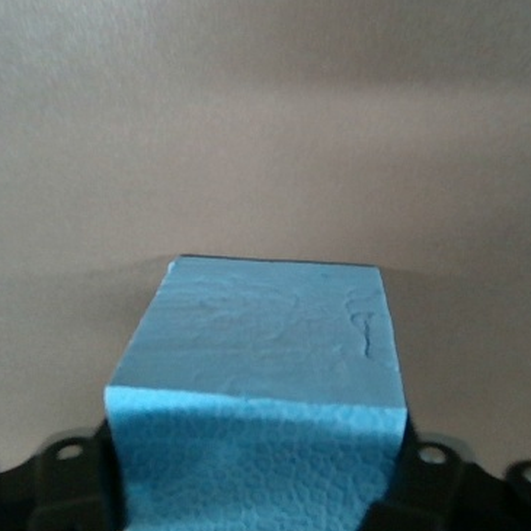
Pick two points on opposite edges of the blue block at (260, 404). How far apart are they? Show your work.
Physical span ≈ 6.0 cm
Edge pixels: (106, 404), (405, 404)
Span in pixels = 405 − 106 = 299 px
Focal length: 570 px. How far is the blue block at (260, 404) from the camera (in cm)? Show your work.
Depth = focal length × physical span / span in pixels = 570 × 6.0 / 299 = 11.4 cm
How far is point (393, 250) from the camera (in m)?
0.159
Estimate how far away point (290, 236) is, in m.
0.159
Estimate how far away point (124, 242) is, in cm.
16.2
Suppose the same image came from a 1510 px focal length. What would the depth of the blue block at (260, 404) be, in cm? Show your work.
Depth = focal length × physical span / span in pixels = 1510 × 6.0 / 299 = 30.3 cm
